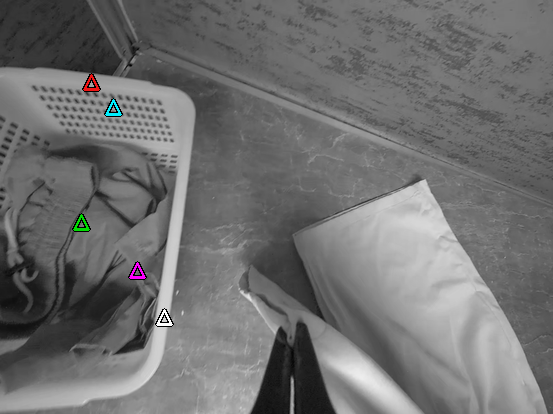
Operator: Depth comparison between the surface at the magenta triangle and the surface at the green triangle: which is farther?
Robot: The surface at the green triangle.
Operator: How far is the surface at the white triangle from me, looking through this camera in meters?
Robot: About 0.261 m.
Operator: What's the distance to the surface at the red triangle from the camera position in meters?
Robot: About 0.328 m.
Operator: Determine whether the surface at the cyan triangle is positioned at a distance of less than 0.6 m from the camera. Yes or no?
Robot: Yes.
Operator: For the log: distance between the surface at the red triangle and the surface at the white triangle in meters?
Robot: About 0.304 m.
